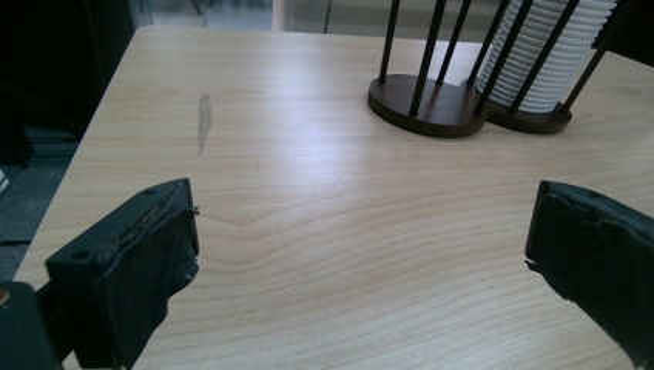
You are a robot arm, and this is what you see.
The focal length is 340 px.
distance from camera to pixel [272, 68]? Round it. 35 centimeters or so.
Work out which of pixel [10, 185] and pixel [122, 116] is closer to the camera. Going with pixel [122, 116].
Depth of pixel [232, 326] from the viewer? Round it. Estimated at 13 centimeters.
Which one is deeper in the image, pixel [347, 159] or pixel [239, 339]? Pixel [347, 159], I'd say.
